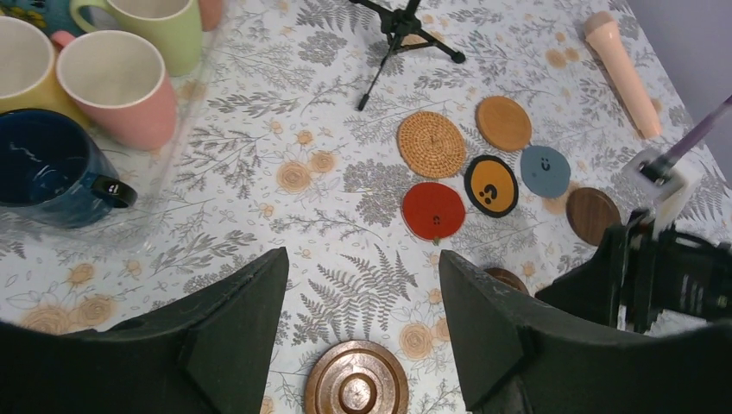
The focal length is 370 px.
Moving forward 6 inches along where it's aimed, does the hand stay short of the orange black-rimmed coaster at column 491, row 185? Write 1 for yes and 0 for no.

1

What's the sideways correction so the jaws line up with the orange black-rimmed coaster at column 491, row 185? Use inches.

Right: 6.8 inches

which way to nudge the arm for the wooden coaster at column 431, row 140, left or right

Right

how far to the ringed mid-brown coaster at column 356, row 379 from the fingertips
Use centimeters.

Around 28.6 centimeters

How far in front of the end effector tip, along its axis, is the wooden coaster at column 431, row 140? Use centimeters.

Around 31.7 centimeters

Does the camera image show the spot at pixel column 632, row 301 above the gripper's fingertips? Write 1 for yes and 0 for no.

0

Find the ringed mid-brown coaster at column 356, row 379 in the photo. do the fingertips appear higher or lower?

Higher

